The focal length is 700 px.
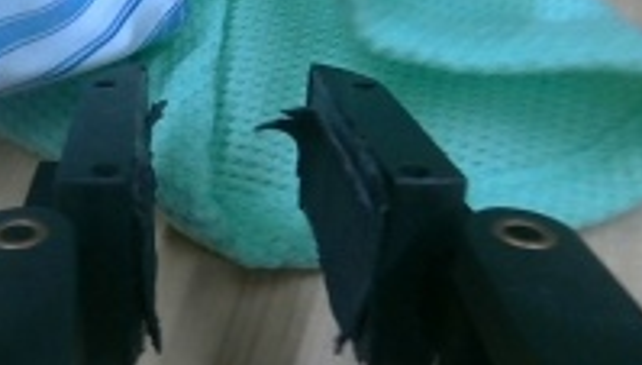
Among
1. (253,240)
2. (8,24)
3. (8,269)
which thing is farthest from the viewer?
(253,240)

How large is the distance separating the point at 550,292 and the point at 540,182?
0.191 ft

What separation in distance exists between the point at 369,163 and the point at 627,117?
0.211ft

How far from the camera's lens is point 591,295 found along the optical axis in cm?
6.7

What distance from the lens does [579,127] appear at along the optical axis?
0.12m

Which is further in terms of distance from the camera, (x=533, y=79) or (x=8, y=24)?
(x=533, y=79)

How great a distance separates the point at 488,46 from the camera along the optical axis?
0.11 metres

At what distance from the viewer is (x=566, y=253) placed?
0.238ft

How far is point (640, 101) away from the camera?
124 millimetres

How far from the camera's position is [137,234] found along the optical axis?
0.238ft

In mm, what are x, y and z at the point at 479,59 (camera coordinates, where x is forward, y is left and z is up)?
(106, -22, 18)

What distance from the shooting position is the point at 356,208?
80 millimetres

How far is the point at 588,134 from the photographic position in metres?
0.12

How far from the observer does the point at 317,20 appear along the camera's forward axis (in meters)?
0.12

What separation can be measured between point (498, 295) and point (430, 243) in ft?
0.04

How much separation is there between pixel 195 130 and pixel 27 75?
2.7 centimetres

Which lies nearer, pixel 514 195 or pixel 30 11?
pixel 30 11

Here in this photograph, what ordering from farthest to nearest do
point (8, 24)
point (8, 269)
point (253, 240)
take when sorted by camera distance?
point (253, 240)
point (8, 24)
point (8, 269)

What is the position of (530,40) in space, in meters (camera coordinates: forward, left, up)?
(0.117, -0.032, 0.022)

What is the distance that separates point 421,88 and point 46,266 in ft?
0.23

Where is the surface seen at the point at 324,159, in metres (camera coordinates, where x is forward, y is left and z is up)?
(0.089, 0.000, 0.003)

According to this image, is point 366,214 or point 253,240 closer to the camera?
point 366,214
